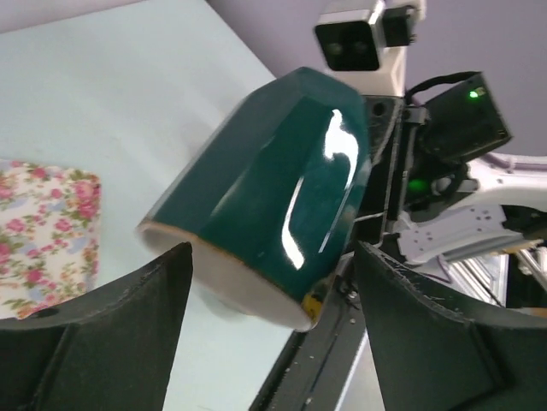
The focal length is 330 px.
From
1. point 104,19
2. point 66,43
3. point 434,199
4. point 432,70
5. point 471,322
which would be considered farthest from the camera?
point 432,70

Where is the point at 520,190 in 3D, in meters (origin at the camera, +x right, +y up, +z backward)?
(0.275, 0.020, -0.371)

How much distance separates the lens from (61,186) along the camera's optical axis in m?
0.49

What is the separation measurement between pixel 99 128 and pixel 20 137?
0.11m

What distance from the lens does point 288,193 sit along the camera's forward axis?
0.14 m

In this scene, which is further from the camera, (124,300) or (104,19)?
(104,19)

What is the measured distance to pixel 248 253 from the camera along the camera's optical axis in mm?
133

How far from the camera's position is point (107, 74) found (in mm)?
608

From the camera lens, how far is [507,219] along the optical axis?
490mm

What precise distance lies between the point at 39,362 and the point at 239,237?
0.08 m

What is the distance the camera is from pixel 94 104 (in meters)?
0.57

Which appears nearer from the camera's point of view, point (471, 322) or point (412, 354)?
point (471, 322)

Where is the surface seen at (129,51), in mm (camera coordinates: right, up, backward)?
(-292, 310, -657)

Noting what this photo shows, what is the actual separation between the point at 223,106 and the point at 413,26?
0.57 meters

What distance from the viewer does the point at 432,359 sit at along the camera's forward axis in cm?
7.3

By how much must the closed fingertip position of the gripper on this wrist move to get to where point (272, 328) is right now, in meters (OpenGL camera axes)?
(-0.006, -0.196, -0.445)

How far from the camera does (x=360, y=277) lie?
0.13 m

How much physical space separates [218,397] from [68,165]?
421 mm

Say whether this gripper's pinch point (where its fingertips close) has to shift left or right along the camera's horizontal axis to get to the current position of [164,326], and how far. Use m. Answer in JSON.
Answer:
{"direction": "left", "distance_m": 0.036}

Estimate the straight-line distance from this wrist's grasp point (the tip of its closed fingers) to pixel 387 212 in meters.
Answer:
0.13

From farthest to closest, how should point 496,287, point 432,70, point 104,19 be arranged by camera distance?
point 496,287, point 432,70, point 104,19

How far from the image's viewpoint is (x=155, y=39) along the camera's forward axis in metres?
0.71

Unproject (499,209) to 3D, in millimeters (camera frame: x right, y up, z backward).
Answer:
(335, -2, -496)

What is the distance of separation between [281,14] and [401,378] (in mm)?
903

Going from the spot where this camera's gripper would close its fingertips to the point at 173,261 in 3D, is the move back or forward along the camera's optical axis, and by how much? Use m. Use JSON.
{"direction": "back", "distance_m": 0.028}

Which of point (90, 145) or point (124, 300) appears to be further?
point (90, 145)

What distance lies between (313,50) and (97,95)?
523 millimetres
